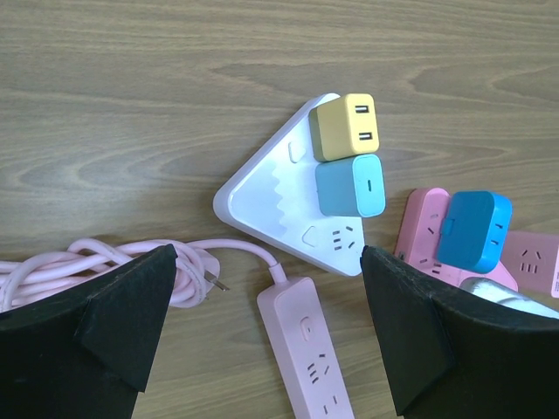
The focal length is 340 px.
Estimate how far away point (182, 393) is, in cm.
27.5
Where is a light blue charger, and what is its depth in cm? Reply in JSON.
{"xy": [350, 183], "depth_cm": 23.1}
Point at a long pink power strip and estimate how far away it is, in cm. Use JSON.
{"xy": [292, 313], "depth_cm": 26.4}
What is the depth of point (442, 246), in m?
0.298
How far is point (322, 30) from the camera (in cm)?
29.8
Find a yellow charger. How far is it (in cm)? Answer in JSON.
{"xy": [344, 131], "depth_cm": 22.7}
